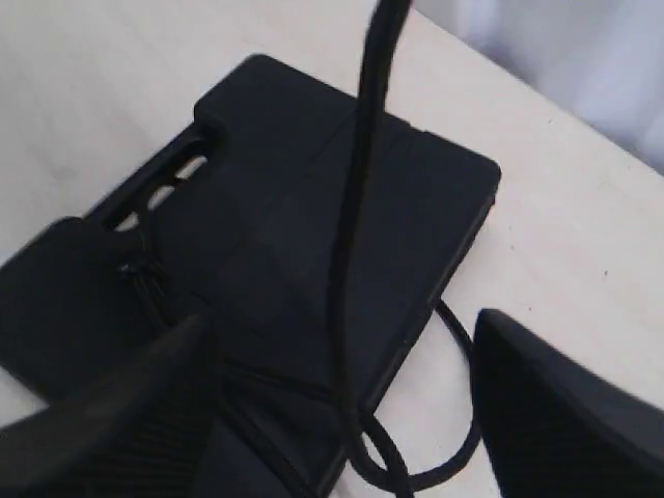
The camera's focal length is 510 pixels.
Between the spot at column 128, row 217 and the spot at column 638, row 118, which is further from where the shot was taken?
Answer: the spot at column 638, row 118
What's the depth of the spot at column 611, row 58 in this frame?
Answer: 431 mm
Depth of the spot at column 276, row 95 from the viewer?
Answer: 368 mm
What's the distance from my viewpoint to the spot at column 245, row 65?
Answer: 384 mm
The spot at column 646, row 322 is how far from the camera?
Answer: 356 mm
Measure the spot at column 128, row 217 to the spot at column 245, row 65, straight line.
Answer: 143 mm
